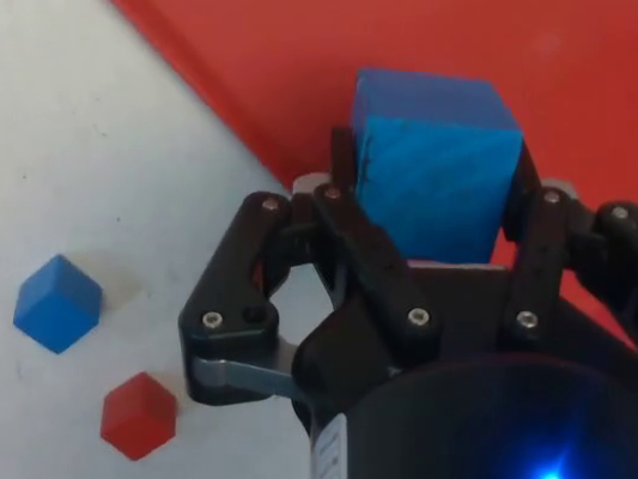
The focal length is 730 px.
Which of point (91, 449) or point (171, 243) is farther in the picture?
point (91, 449)

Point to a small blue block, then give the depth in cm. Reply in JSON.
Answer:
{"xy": [58, 305], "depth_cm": 33.4}

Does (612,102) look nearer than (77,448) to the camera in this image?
Yes

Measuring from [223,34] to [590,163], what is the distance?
0.192 m

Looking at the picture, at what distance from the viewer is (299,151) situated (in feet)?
1.116

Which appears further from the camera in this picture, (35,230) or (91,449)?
(91,449)

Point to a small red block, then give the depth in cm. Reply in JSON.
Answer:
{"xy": [137, 414], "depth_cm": 37.1}

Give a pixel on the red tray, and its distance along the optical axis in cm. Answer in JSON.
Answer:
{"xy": [607, 65], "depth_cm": 33.9}

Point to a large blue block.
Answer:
(432, 162)

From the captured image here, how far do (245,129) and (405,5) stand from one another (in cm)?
8.7

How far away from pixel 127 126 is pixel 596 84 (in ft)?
0.712

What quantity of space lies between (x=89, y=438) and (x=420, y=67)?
27.2 cm

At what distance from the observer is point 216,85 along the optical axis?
0.318m

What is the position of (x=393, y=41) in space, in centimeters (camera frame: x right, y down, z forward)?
(3.2, -8.6, 31.9)

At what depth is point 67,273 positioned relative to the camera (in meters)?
0.347

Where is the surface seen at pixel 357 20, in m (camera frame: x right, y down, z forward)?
(0.016, -0.093, 0.313)

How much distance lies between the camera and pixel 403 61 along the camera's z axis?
324mm

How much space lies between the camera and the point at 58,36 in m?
0.307

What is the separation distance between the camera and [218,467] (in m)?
0.441

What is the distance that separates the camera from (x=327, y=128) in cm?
33.6

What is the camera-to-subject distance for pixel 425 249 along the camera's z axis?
214 mm
